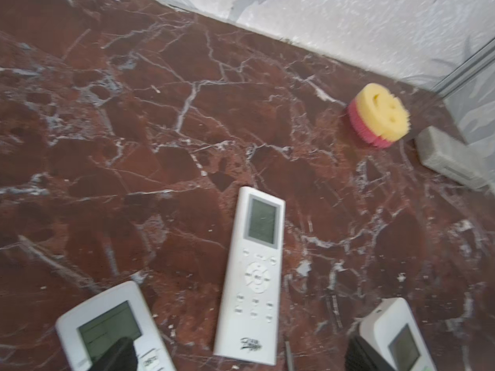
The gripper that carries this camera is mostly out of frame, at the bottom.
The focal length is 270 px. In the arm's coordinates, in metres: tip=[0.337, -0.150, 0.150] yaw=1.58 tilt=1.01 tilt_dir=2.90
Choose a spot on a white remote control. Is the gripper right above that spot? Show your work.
White remote control: at (248, 313)
Where the gripper would land: (171, 357)
Offset right in the picture: about 0.060 m
Offset up in the picture: about 0.031 m
Picture right, in the arm's axes = (cos(yaw), sin(yaw)) = (cos(1.58), sin(1.58)) = (-0.009, 1.000)
Picture up, in the arm's axes = (-sin(yaw), cos(yaw)) = (-1.000, -0.009)
Move = offset right * picture right + offset up * picture up = 0.060 * (-0.009, 1.000) + 0.031 * (-1.000, -0.009) = (-0.032, 0.060) m
Goal = tip + move = (0.337, -0.150) + (-0.032, 0.060) = (0.305, -0.090) m
Distance to move = sqrt((-0.032)^2 + 0.060^2) = 0.068 m
Lined up (within 0.02 m)? 0.068 >= 0.02, so no
